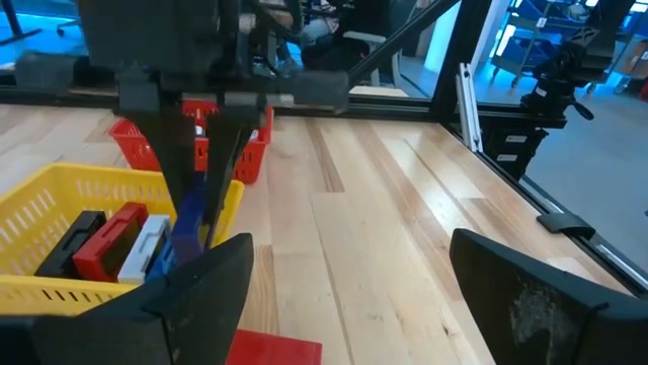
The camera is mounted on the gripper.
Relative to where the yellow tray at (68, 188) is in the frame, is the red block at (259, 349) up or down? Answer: down
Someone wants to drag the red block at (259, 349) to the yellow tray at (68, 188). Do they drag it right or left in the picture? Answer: left
